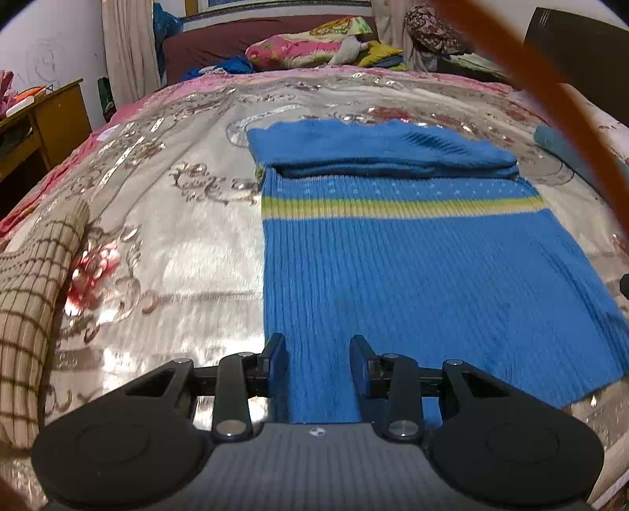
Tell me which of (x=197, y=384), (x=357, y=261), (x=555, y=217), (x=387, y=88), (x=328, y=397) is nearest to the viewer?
(x=197, y=384)

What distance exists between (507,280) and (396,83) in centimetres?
75.4

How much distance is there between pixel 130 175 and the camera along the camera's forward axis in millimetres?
361

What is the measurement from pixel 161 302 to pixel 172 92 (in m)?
1.087

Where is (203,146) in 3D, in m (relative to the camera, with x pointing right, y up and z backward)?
(-0.166, 0.184, -0.376)

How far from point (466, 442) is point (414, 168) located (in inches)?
11.18

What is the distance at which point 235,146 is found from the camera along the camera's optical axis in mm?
373

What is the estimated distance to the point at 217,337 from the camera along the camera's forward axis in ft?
0.600

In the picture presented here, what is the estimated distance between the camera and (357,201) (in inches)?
10.23

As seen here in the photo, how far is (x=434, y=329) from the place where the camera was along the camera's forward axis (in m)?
0.177

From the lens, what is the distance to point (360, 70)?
3.091 feet

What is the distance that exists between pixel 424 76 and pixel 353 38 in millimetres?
778

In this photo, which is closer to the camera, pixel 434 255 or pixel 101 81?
pixel 434 255

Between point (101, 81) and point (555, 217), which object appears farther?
point (101, 81)

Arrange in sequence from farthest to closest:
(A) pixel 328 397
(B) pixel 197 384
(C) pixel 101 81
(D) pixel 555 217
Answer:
(C) pixel 101 81 > (D) pixel 555 217 > (A) pixel 328 397 > (B) pixel 197 384

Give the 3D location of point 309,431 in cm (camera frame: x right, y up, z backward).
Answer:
(-0.2, -3.6, -6.0)

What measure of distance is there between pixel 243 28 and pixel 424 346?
2.290 m

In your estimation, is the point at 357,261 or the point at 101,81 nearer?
the point at 357,261

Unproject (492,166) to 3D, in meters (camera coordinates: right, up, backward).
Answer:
(0.216, 0.132, -0.297)

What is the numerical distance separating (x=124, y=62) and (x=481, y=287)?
243.1cm

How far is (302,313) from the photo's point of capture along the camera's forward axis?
0.186 meters

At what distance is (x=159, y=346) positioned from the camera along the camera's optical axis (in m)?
0.177

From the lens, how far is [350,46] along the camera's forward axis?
1.343 meters
